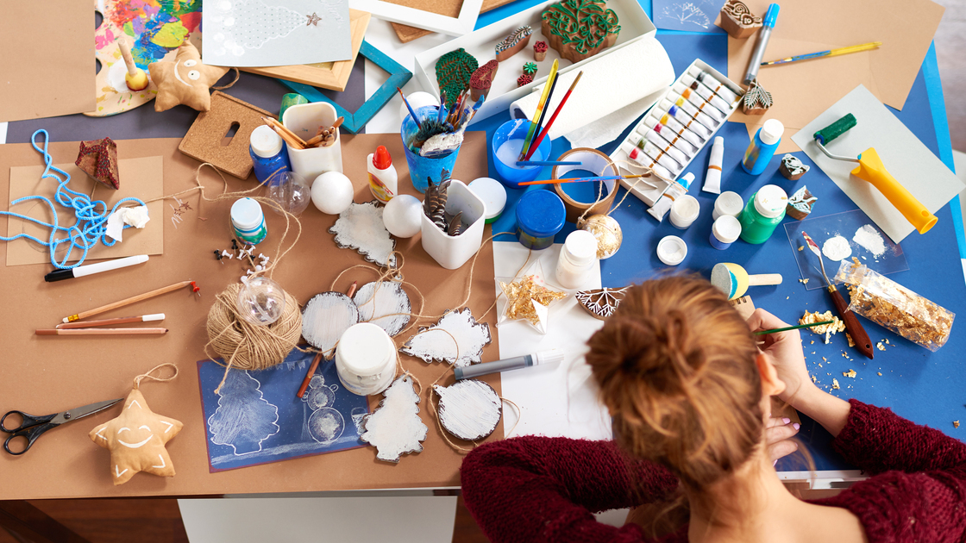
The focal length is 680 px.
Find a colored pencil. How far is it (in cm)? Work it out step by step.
Pixel: (126, 302)
Edge pixels: (64, 321), (191, 281)
Size in pixels = √((191 − 64)² + (321 − 281)²) = 133 px
Physical size ≈ 15.7 cm
Depth = focal length × physical size / size in pixels = 680 × 15.7 / 133 = 80.3 cm
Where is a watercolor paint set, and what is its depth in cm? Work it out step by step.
Pixel: (678, 128)
Edge pixels: (628, 189), (723, 74)
Size in pixels = √((723 − 628)² + (189 − 74)²) = 149 px
Physical size ≈ 19.9 cm
Depth = focal length × physical size / size in pixels = 680 × 19.9 / 149 = 90.8 cm
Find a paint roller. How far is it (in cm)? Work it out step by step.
Pixel: (877, 176)
Edge pixels: (825, 127), (931, 227)
Size in pixels = √((931 − 825)² + (227 − 127)²) = 146 px
Physical size ≈ 19.3 cm
Depth = focal length × physical size / size in pixels = 680 × 19.3 / 146 = 89.9 cm
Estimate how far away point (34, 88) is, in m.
0.913
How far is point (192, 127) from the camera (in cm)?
89.5
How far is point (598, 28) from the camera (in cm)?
93.9
